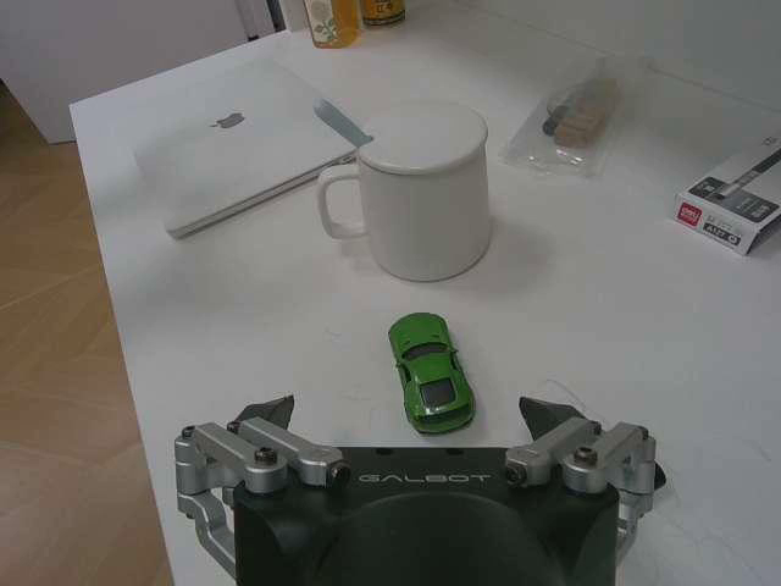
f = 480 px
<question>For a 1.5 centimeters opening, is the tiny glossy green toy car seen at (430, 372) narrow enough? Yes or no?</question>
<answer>No</answer>
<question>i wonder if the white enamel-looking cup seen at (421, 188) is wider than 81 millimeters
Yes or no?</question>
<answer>Yes</answer>
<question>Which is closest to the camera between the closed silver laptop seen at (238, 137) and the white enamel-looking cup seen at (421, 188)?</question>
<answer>That would be the white enamel-looking cup.</answer>
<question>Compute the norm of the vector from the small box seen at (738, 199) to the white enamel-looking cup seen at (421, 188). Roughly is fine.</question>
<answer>Roughly 22 centimeters in a straight line.</answer>
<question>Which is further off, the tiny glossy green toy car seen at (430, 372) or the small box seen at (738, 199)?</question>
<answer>The small box is deeper.</answer>
